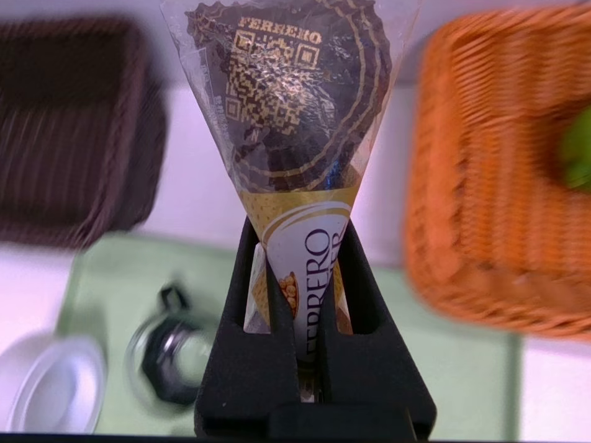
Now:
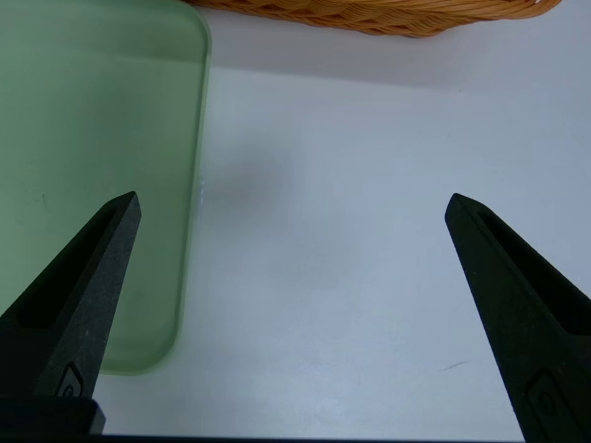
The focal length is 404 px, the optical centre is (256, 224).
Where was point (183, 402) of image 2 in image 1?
out of view
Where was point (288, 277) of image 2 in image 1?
out of view
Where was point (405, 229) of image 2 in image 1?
out of view
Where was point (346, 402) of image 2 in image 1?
out of view
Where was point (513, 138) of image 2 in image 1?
out of view
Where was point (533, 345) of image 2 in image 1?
on the gripper
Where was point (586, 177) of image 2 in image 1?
out of view
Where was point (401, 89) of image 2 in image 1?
out of view
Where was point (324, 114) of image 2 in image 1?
out of view
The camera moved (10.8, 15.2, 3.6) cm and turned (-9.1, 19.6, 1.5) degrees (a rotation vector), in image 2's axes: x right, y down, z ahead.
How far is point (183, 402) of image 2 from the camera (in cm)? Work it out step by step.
Same point in image 1: out of view, so can't triangulate
Estimated depth ~ 27.9 cm
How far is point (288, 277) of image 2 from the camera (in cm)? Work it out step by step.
Same point in image 1: out of view, so can't triangulate
Estimated depth ~ 29.1 cm
